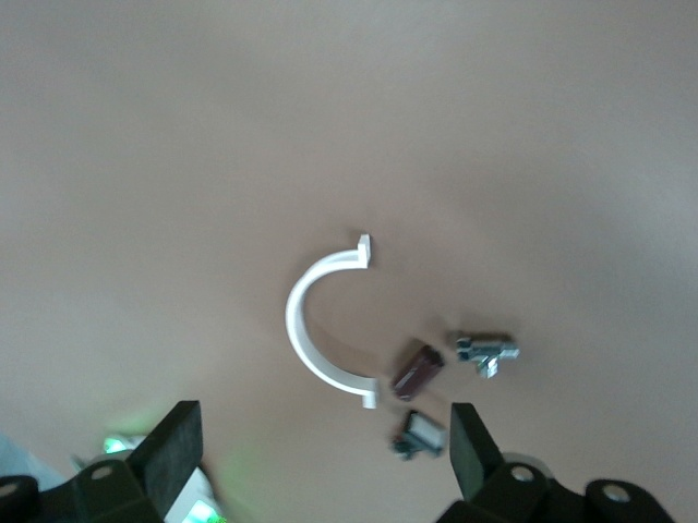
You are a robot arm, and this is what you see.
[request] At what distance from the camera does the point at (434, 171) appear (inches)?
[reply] From the viewpoint of this photo, the point at (434, 171) is 15.0 inches away.
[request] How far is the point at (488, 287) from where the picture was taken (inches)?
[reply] The point at (488, 287) has a depth from the camera of 16.2 inches.
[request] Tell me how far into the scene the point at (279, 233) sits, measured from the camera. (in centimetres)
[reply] Relative to the camera, the point at (279, 233) sits at a depth of 44.1 centimetres.
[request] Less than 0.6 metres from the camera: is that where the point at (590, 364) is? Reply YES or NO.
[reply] YES
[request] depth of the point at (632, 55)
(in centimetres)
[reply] The z-distance from the camera to the point at (632, 55) is 31.4 centimetres.
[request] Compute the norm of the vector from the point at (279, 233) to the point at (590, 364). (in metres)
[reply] The distance separating the point at (279, 233) and the point at (590, 364) is roughly 0.339 metres.
